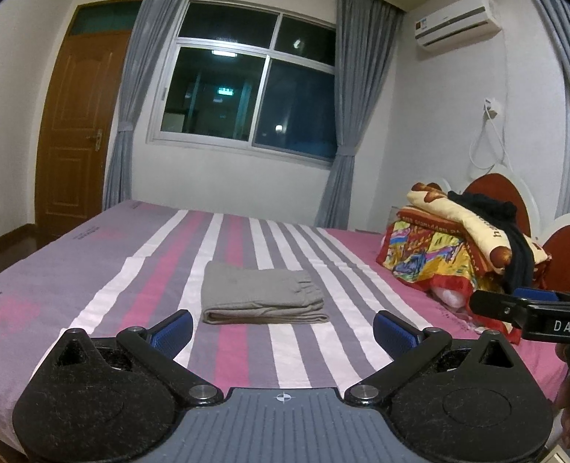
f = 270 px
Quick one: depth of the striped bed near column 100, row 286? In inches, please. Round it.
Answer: From where the picture was taken, the striped bed near column 100, row 286 is about 22 inches away.
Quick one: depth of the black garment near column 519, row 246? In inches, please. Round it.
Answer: From where the picture was taken, the black garment near column 519, row 246 is about 26 inches away.
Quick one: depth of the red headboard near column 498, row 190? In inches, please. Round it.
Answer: From where the picture was taken, the red headboard near column 498, row 190 is about 40 inches away.
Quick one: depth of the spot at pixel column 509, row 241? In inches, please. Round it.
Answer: From where the picture was taken, the spot at pixel column 509, row 241 is about 27 inches away.
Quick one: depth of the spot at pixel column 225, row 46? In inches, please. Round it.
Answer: From where the picture was taken, the spot at pixel column 225, row 46 is about 75 inches away.
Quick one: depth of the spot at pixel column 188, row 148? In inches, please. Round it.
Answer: From where the picture was taken, the spot at pixel column 188, row 148 is about 80 inches away.
